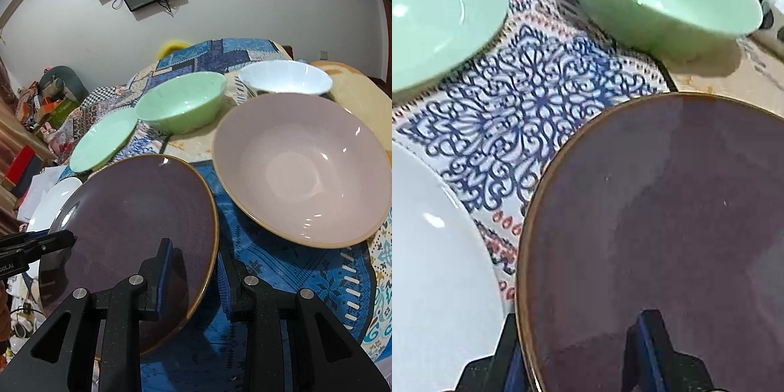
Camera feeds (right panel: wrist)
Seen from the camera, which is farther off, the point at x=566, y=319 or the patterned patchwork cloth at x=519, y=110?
the patterned patchwork cloth at x=519, y=110

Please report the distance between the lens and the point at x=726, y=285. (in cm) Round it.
15cm

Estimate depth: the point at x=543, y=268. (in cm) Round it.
13cm

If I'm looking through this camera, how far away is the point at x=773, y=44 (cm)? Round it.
30cm

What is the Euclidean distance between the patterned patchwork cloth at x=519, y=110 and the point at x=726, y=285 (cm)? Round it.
13cm

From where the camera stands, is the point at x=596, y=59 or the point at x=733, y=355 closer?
the point at x=733, y=355

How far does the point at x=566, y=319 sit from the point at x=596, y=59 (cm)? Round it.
15cm

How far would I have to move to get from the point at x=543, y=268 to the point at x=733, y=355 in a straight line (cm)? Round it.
7cm

